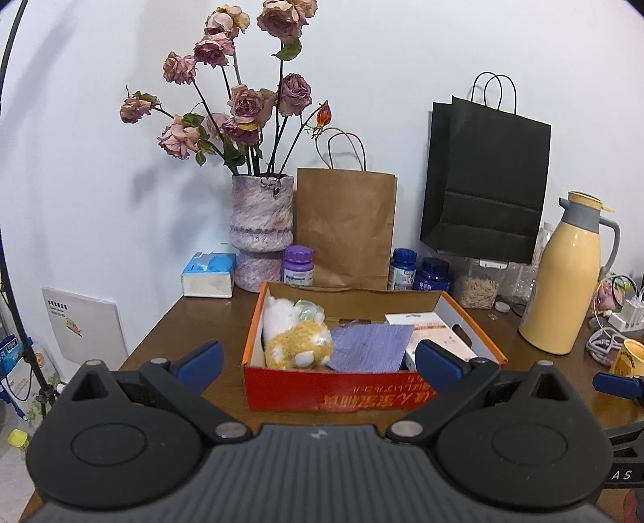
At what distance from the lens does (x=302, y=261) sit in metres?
0.574

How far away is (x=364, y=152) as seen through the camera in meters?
0.611

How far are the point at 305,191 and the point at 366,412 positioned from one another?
1.431ft

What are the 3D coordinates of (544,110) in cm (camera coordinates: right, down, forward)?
(58.7, -41.4, 53.6)

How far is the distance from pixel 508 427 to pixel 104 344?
3.682 feet

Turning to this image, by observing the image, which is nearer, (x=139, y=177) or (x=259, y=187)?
(x=259, y=187)

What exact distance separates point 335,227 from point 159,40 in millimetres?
664

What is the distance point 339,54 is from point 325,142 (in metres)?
0.211

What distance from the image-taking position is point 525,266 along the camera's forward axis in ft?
2.251

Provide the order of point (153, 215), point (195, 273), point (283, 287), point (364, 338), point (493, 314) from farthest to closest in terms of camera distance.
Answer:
point (153, 215), point (493, 314), point (195, 273), point (283, 287), point (364, 338)

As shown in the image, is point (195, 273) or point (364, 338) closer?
point (364, 338)

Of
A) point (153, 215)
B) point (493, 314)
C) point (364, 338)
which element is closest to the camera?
point (364, 338)

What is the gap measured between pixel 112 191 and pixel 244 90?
20.44 inches

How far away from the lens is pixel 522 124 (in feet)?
1.539

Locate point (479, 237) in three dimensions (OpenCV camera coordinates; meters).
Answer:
(0.328, -0.064, 0.552)

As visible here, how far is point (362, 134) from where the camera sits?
1.970 ft

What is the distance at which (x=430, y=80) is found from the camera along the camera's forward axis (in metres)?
0.545

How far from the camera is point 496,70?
20.35 inches

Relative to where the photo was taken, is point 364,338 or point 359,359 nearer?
point 359,359

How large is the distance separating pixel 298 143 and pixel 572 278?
0.617m

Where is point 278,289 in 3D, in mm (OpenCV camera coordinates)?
(-69, 35, 501)

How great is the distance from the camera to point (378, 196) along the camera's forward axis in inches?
22.87

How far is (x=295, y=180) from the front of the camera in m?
0.639
